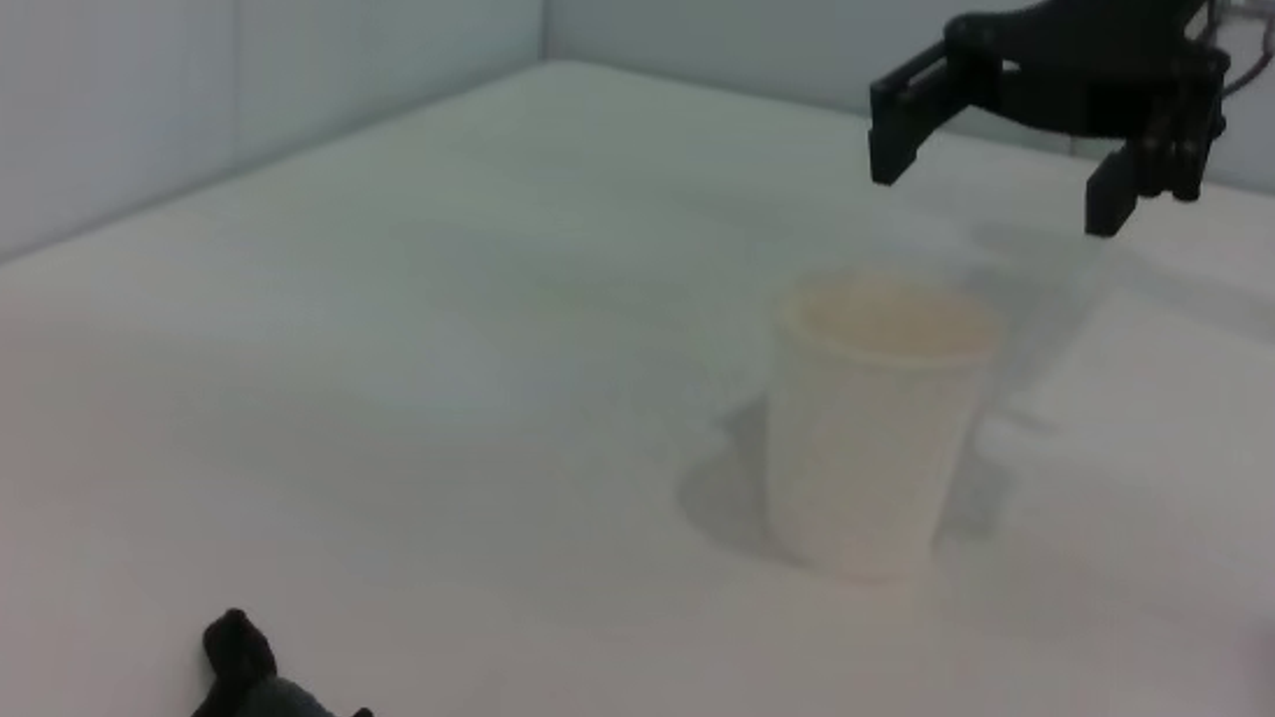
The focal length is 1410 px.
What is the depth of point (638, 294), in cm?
64.3
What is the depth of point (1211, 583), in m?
0.461
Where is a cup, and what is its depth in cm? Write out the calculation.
Position in the image: (869, 427)
Opposite edges: (815, 567), (906, 271)
Size in the image = sqrt((906 - 815)**2 + (567 - 271)**2) = 310 px
Real size ~ 10.1 cm
Distance from the camera = focal length * real size / size in the image = 1410 * 10.1 / 310 = 45.9 cm
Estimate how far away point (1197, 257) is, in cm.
77.1
